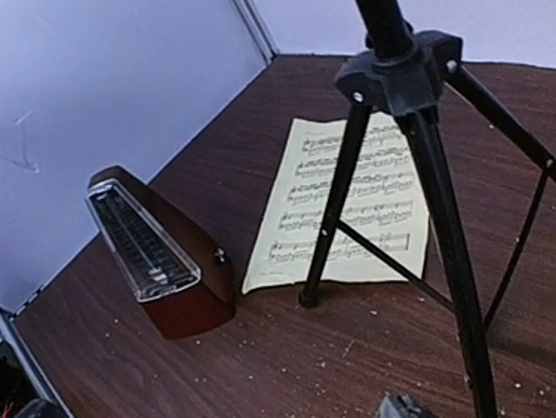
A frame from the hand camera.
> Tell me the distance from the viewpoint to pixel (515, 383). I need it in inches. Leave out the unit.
14.5
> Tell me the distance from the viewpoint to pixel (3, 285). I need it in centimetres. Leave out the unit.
75.3
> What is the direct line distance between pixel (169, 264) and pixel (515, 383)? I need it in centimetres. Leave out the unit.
35.0
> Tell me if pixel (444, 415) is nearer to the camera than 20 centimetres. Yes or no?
No
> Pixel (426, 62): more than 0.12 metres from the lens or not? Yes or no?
Yes
